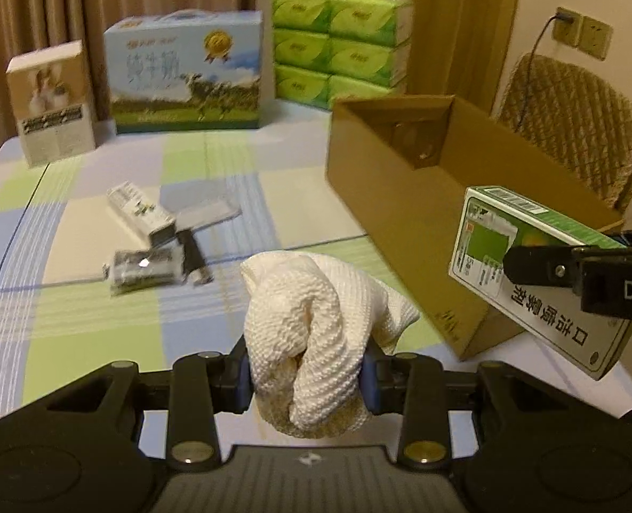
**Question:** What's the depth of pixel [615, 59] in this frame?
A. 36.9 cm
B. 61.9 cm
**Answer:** B.

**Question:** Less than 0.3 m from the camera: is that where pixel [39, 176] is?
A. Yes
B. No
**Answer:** B.

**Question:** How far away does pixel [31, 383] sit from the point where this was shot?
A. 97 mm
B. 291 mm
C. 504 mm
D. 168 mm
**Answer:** B.

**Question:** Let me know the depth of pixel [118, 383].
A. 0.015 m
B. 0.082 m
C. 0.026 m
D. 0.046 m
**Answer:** B.

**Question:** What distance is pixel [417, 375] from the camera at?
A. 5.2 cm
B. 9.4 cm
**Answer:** B.

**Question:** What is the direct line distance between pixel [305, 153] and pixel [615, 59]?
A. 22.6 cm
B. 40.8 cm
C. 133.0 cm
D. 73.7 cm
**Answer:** D.

